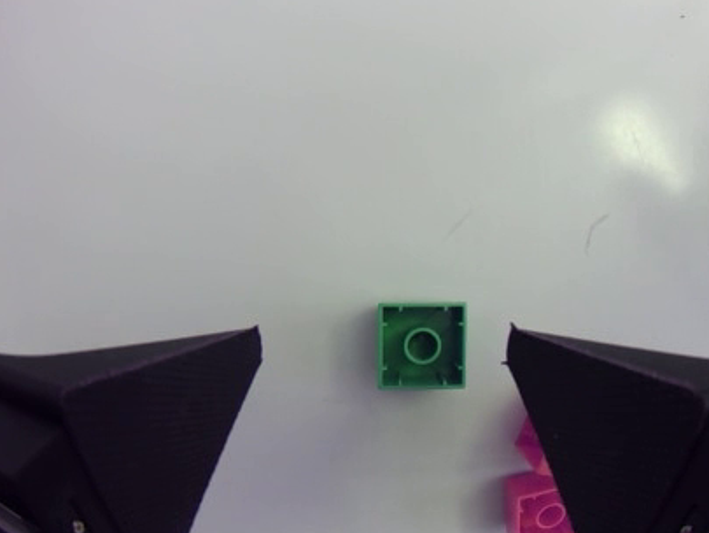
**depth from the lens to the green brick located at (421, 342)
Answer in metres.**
0.141m

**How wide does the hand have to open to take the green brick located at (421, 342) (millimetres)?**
31mm

